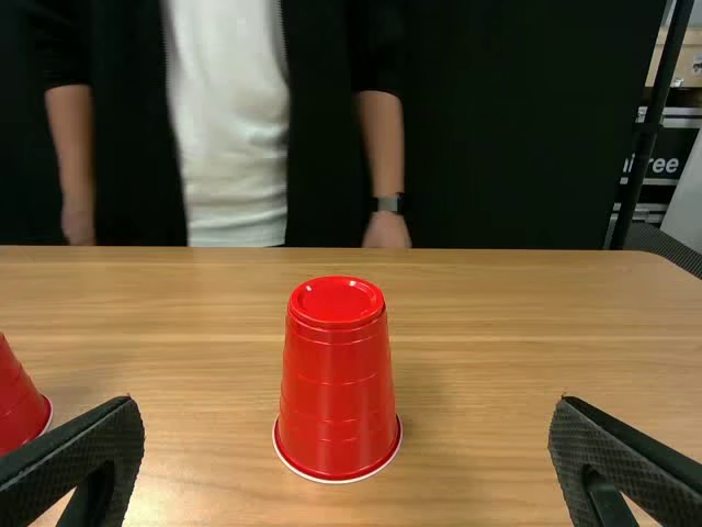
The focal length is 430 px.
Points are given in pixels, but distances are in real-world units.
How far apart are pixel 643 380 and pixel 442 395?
18.4 centimetres

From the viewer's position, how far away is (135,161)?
0.633 m

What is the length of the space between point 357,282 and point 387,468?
130mm

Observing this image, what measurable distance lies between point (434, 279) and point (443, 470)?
29.2 cm

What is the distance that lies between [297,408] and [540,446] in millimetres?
181

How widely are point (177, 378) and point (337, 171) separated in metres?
0.415

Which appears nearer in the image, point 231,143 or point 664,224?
point 231,143

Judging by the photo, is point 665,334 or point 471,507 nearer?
point 471,507

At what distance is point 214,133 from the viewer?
0.616 m

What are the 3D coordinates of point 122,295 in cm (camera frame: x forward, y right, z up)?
(50.8, -26.6, -3.7)

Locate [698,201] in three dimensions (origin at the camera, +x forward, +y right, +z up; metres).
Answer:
(1.884, 1.585, 0.287)

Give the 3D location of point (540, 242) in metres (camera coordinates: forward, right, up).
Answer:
(0.985, 0.456, 0.054)

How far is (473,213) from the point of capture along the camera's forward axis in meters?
0.935

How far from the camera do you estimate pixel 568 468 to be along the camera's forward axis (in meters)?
0.087

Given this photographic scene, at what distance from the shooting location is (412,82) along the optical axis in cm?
80.7

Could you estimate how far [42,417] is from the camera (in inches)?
12.72

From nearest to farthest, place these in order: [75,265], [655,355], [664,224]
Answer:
[655,355], [75,265], [664,224]

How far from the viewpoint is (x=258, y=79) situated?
0.595 meters

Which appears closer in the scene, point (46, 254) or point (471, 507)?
point (471, 507)

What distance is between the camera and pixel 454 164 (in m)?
0.880

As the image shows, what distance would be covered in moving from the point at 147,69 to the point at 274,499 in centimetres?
57.3

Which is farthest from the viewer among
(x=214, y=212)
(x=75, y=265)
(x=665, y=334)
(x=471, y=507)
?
(x=214, y=212)

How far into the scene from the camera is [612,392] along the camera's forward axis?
0.359 m
